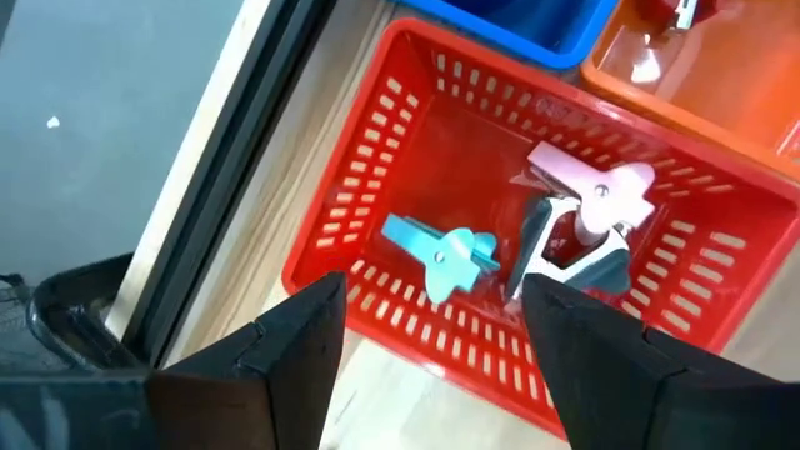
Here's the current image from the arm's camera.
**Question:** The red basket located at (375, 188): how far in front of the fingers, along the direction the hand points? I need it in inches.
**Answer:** 3.6 inches

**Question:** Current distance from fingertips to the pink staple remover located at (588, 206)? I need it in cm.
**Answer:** 8.0 centimetres

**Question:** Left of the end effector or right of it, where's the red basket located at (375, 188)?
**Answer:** Left

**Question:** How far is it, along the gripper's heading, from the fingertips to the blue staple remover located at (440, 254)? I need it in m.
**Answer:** 0.057 metres

